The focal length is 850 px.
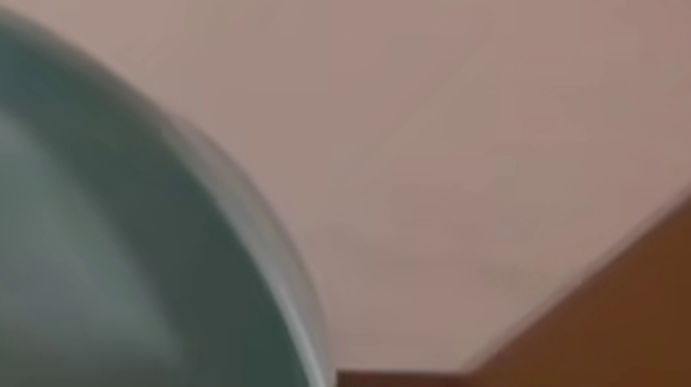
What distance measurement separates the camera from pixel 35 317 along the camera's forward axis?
149mm

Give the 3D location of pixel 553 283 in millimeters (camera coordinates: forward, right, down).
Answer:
(608, 147, 63)

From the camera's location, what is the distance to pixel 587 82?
0.442m

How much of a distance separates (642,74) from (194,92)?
24.4 cm

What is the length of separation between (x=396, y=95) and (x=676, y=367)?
0.292m

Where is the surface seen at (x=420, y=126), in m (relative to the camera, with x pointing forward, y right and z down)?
(0.422, 0.037, -0.033)

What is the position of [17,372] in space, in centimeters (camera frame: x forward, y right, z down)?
(14.9, -5.8, 3.2)

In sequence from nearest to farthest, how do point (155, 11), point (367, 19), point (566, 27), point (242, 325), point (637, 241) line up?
1. point (242, 325)
2. point (155, 11)
3. point (367, 19)
4. point (566, 27)
5. point (637, 241)

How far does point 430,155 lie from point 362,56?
93 millimetres

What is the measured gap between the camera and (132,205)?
143 millimetres

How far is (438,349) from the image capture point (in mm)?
626

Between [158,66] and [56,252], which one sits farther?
[158,66]

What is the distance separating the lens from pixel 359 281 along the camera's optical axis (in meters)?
0.514

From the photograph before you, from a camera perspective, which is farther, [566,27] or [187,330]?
[566,27]

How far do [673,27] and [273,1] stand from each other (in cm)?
22.2

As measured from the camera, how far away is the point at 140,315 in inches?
5.68

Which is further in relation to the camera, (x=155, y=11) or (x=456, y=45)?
(x=456, y=45)

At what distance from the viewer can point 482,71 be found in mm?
406

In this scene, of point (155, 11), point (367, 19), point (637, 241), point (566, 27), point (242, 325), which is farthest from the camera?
point (637, 241)

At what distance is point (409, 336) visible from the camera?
591 millimetres

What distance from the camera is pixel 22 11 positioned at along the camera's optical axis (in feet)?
0.947

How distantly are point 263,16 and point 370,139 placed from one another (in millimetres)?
104

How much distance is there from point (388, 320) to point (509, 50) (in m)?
0.227
